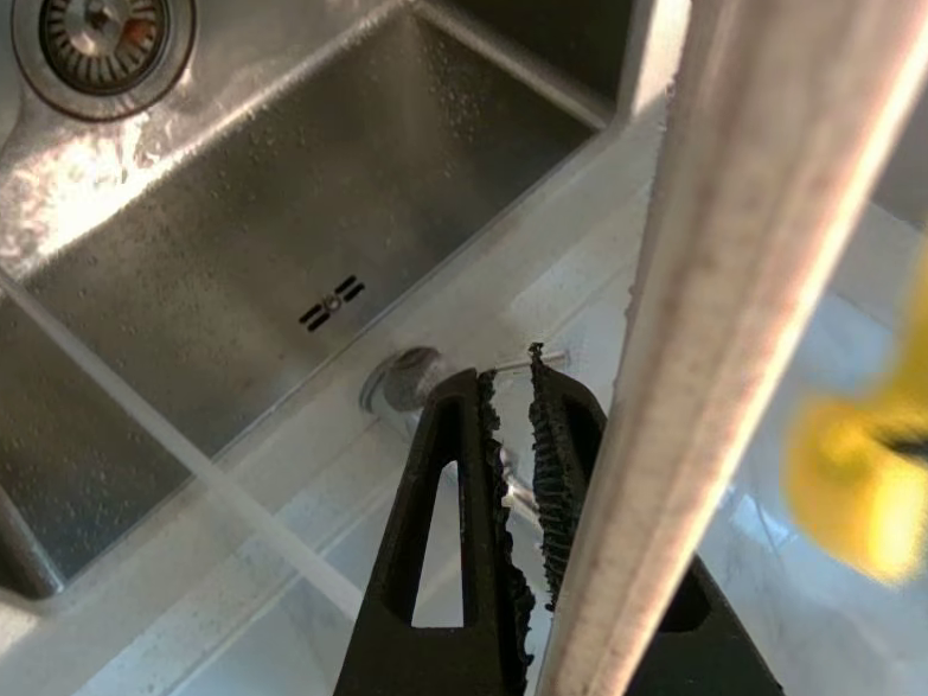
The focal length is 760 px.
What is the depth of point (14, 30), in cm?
42.3
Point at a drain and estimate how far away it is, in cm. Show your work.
Position in the image: (102, 42)
Opposite edges: (18, 56), (187, 56)
Size in the image = 187 - 18 = 169 px
Real size ≈ 10.6 cm
Depth = focal length * real size / size in the image = 760 * 10.6 / 169 = 47.7 cm
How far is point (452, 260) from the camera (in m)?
0.52
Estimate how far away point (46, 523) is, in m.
0.46
